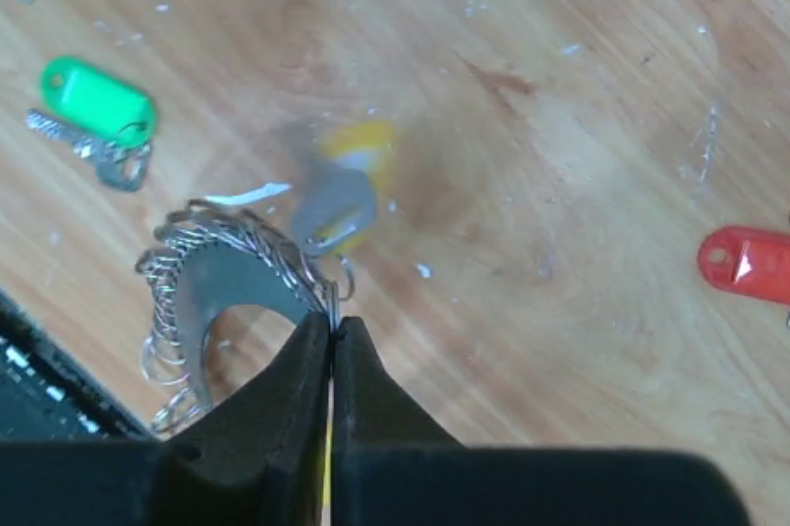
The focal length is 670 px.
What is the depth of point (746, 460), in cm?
24.0
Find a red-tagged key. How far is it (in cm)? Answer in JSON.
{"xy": [770, 266], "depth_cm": 21.7}
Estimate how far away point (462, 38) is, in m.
0.22
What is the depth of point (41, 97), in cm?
25.3
